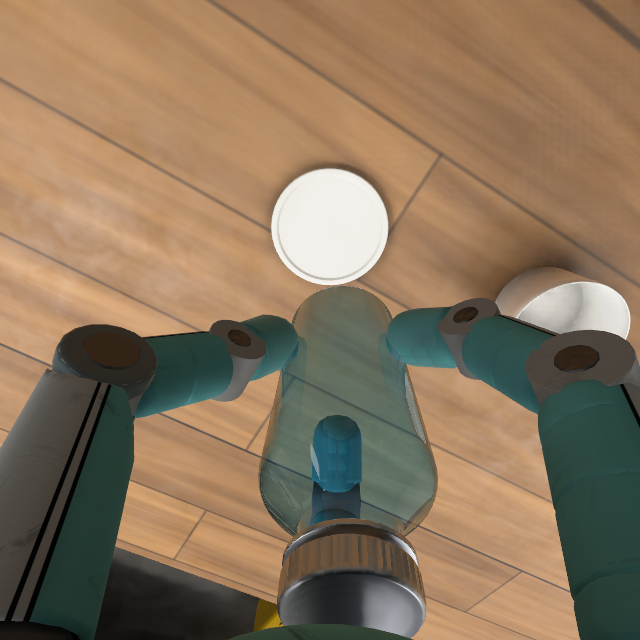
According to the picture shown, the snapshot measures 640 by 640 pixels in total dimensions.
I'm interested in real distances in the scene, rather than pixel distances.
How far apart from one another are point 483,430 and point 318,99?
1.266 ft

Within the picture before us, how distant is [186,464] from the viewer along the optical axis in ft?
1.634

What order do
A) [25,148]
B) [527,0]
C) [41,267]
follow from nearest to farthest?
[527,0]
[25,148]
[41,267]

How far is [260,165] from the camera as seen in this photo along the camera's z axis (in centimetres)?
33.4

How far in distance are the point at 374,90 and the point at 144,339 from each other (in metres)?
0.288

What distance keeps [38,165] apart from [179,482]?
1.291 feet

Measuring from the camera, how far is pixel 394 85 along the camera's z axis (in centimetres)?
30.3

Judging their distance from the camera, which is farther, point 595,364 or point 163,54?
point 163,54

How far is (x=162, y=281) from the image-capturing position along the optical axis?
386mm

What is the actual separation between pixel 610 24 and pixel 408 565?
382mm

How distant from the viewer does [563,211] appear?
340 mm

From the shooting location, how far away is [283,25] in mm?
289

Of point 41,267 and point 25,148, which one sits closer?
point 25,148

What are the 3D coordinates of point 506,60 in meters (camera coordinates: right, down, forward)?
(0.140, -0.195, 0.293)

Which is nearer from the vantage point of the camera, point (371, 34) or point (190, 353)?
point (190, 353)

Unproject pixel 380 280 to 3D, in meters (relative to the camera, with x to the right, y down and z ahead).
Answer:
(0.058, -0.038, 0.376)

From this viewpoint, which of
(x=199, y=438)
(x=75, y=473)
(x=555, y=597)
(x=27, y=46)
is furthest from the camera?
(x=555, y=597)

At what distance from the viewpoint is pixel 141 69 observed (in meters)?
0.305

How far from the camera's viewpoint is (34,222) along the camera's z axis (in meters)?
0.364

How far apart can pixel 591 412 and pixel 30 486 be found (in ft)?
0.326

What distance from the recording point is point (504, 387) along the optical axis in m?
0.105

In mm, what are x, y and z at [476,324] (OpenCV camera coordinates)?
(48, 1, 119)

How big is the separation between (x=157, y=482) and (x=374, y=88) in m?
0.516
